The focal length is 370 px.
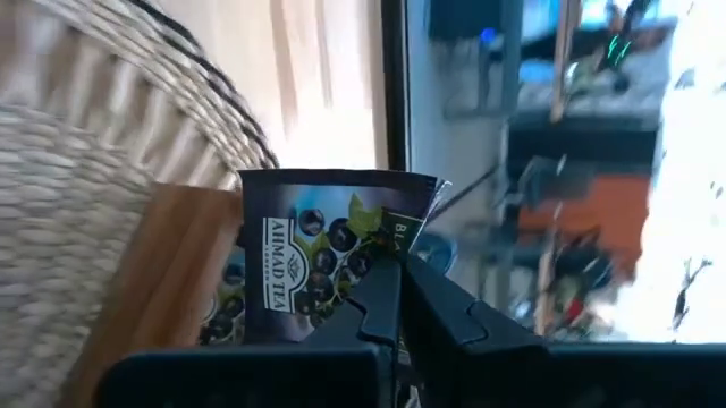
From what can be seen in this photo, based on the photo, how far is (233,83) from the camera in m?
0.191

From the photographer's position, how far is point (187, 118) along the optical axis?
17.0cm

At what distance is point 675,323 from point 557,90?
2.346m

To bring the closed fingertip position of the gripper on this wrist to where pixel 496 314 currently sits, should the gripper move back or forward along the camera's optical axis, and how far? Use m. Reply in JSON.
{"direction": "back", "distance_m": 0.041}

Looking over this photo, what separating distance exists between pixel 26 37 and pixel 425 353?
0.512ft

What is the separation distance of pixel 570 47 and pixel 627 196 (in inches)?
53.34

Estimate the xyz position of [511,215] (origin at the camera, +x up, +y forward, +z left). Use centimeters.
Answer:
(-10.0, 340.6, -132.5)

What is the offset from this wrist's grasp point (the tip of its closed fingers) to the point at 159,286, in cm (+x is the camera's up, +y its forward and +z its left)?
(-1.4, 3.5, 9.4)

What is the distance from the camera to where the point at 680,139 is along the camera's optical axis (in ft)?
9.490

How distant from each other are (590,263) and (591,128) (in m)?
1.206

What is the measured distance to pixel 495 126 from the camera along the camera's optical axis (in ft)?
10.427

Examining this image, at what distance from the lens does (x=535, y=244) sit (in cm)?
340.0

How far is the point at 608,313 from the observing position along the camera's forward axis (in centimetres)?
334.9

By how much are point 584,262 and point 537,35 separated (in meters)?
2.014

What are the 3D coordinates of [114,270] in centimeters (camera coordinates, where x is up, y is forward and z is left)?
(-2.7, 14.8, 10.4)

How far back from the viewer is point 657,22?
2687 millimetres

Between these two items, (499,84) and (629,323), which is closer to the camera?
(499,84)

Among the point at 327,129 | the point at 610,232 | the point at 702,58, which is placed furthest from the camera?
the point at 610,232

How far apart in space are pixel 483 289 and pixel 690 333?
68.93 inches

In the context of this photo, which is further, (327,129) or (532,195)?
(532,195)

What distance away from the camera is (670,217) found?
3050mm

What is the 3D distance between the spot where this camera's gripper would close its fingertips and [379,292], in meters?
0.033

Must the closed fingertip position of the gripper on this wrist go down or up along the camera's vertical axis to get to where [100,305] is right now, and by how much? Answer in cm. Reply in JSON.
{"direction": "down", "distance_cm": 2.1}

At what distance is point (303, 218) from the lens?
0.125 meters

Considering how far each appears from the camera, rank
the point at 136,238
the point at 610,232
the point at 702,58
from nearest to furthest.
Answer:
the point at 136,238, the point at 702,58, the point at 610,232

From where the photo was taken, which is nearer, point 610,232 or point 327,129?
point 327,129

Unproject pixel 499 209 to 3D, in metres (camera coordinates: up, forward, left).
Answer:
(-0.036, 3.420, -1.224)
